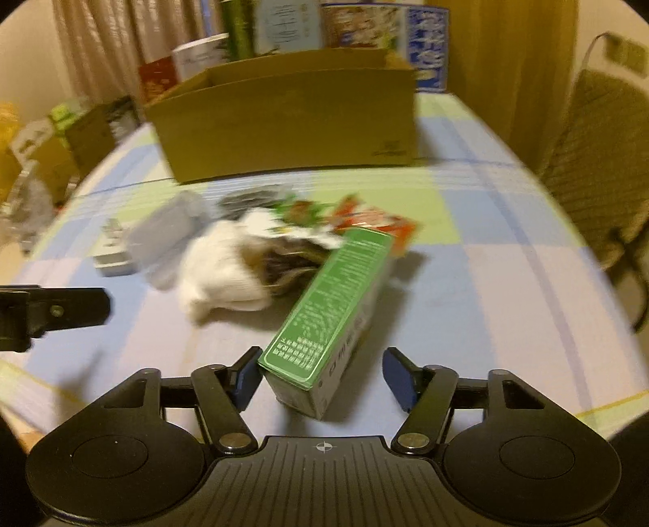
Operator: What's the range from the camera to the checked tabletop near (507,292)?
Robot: approx. 0.227 meters
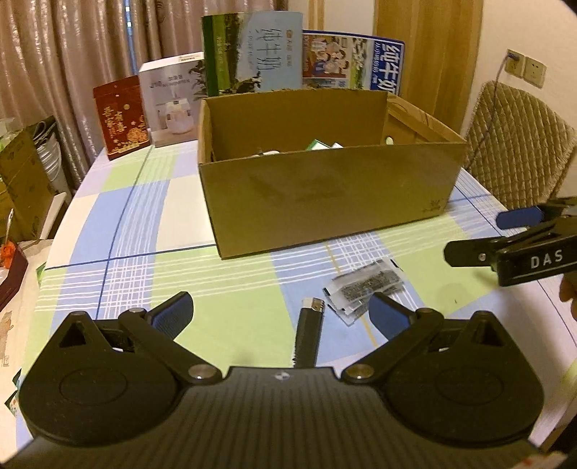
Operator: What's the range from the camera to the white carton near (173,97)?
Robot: approx. 0.471 meters
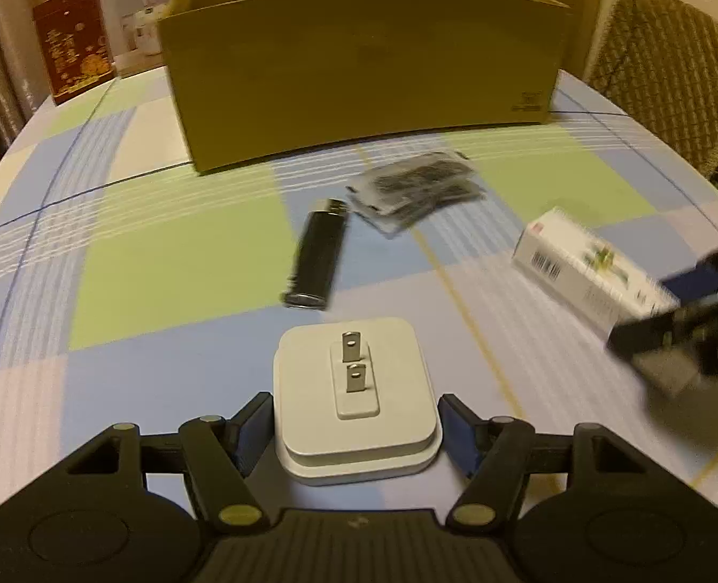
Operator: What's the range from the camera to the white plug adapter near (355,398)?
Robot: approx. 0.133 meters
